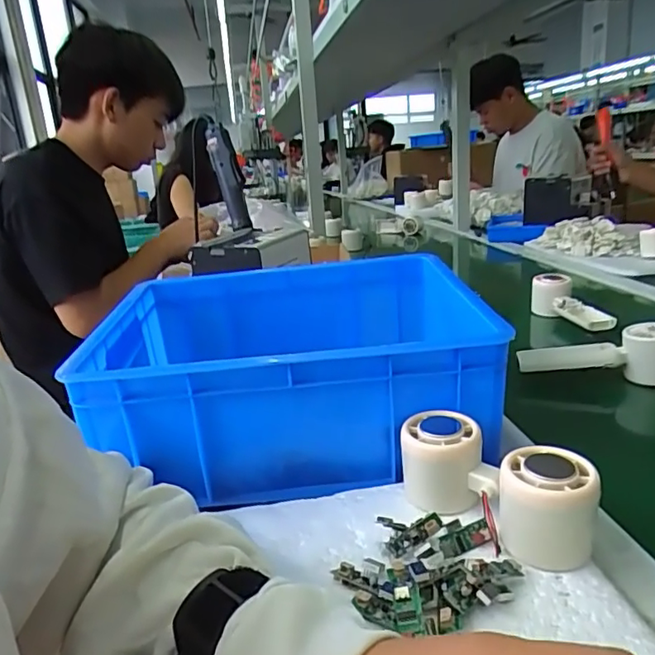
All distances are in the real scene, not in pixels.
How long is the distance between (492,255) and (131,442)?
4.198 ft

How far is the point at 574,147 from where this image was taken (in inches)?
67.30

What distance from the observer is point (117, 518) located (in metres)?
0.305

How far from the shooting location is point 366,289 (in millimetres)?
618

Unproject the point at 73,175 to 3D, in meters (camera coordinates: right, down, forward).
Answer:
(-0.474, -0.283, 1.022)

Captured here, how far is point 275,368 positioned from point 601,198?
122.3cm

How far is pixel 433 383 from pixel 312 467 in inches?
4.80

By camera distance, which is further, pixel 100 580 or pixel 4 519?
pixel 100 580

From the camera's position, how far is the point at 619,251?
1106mm

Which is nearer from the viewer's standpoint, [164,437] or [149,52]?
[164,437]

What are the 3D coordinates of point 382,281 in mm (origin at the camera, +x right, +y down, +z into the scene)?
(61, -51, 612)

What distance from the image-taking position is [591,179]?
135.1 centimetres

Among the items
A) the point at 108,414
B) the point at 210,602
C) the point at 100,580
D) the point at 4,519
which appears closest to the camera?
the point at 4,519

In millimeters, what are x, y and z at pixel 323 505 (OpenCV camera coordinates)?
(-3, 133, 409)

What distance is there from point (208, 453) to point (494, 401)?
0.739 ft

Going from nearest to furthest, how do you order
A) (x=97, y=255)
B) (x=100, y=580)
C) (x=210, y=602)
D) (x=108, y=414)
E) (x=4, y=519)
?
(x=4, y=519) → (x=210, y=602) → (x=100, y=580) → (x=108, y=414) → (x=97, y=255)

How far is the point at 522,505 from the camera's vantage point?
32.7 centimetres

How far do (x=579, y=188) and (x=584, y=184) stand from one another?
21mm

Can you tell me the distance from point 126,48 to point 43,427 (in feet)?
2.989

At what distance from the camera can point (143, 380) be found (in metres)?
0.391

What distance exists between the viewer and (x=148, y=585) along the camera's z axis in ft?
0.894

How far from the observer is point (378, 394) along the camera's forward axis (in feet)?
1.352

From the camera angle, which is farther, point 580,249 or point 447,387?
point 580,249
